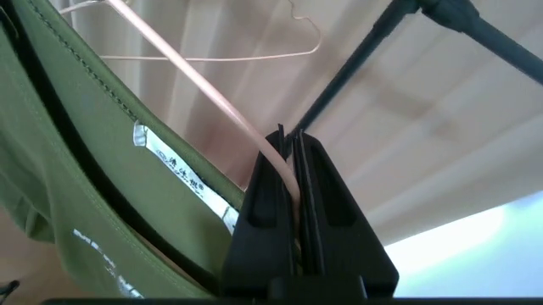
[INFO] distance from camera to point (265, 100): 74 cm.
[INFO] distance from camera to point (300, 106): 72 cm.
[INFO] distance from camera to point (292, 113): 74 cm.
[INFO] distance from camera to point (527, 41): 46 cm.
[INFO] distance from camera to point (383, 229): 107 cm.
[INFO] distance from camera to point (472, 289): 86 cm.
